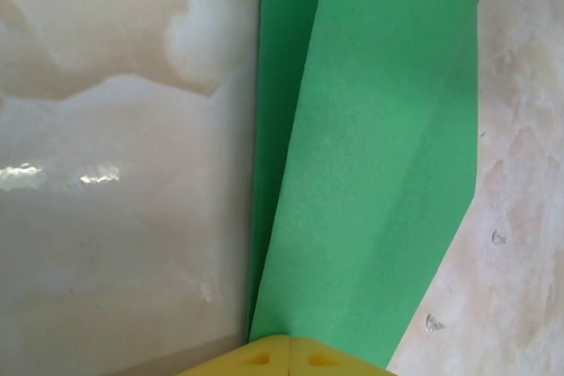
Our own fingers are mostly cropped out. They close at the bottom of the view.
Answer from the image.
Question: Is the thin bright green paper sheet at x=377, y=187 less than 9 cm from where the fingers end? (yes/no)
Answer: Yes.

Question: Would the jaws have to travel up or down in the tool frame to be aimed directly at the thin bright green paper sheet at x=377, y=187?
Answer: Up.

